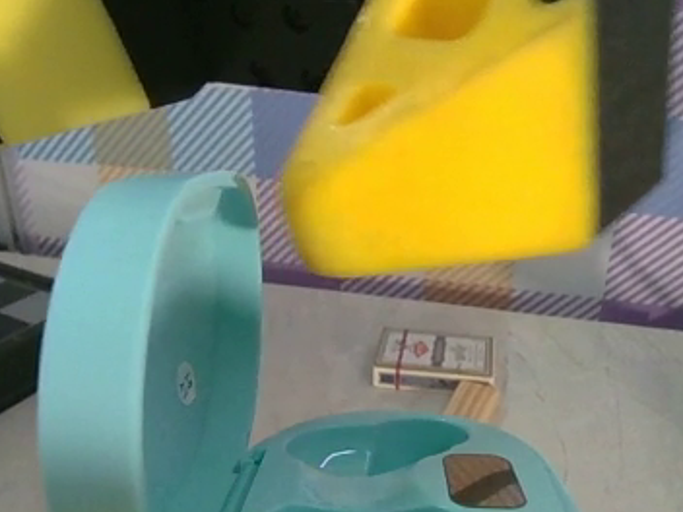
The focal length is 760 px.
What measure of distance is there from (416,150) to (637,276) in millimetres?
684

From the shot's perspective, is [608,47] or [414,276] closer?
[608,47]

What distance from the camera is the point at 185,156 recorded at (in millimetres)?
793

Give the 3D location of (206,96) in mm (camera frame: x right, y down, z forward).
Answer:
(-129, -153, 762)

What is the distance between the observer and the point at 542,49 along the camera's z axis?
3.03 inches

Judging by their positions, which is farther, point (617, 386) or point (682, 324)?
point (682, 324)

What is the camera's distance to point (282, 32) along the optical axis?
0.175 meters

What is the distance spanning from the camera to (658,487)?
1.486 ft

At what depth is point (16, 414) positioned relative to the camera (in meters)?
0.535

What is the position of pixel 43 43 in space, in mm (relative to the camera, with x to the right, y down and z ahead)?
(-59, -42, 160)

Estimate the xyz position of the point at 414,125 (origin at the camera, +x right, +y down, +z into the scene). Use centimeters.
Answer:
(0.7, -1.3, 7.8)

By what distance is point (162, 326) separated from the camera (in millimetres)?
77

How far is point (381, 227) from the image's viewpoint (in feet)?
0.276

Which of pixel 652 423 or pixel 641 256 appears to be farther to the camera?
pixel 641 256

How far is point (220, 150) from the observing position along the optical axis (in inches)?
30.70

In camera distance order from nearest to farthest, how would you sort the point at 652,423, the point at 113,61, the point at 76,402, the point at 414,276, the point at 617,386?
the point at 76,402 < the point at 113,61 < the point at 652,423 < the point at 617,386 < the point at 414,276

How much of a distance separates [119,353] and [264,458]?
1.40 inches

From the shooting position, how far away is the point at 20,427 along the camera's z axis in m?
0.520

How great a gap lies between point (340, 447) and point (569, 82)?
2.07 inches

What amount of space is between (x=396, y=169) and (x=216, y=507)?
0.041 m

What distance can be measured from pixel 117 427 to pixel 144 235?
0.050ft

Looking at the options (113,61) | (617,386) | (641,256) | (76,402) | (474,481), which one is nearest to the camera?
(76,402)

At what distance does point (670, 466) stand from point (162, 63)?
0.423 meters
